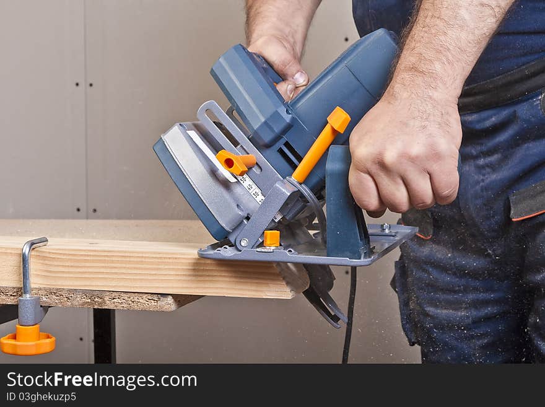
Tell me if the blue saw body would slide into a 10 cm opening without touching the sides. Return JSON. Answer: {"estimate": false}
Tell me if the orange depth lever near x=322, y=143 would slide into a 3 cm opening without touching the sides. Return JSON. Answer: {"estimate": true}
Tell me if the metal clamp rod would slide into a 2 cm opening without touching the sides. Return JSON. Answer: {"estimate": true}
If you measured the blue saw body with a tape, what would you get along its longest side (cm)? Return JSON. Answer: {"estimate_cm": 29.9}
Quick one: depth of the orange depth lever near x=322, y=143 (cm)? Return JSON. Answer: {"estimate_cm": 105.6}
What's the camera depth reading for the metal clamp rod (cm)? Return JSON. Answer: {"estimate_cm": 106.1}
